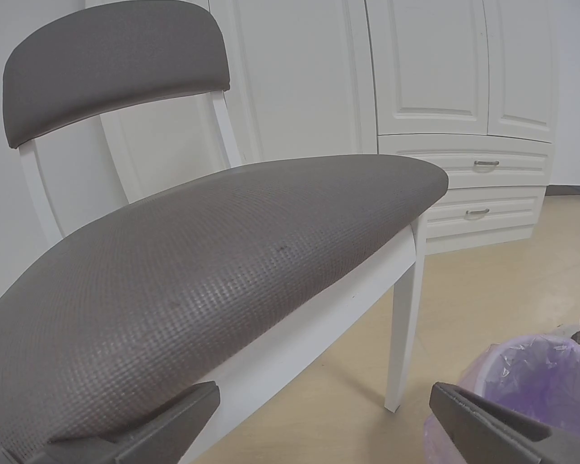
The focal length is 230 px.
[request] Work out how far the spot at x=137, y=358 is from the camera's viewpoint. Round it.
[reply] ~0.06 meters
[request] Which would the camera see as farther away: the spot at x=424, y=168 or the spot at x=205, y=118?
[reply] the spot at x=205, y=118
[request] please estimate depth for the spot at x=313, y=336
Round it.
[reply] ~0.13 meters
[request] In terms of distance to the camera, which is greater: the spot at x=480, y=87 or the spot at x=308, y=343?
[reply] the spot at x=480, y=87
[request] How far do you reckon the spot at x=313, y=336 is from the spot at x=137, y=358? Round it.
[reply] ~0.09 meters
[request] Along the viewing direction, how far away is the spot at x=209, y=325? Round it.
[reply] ~0.07 meters
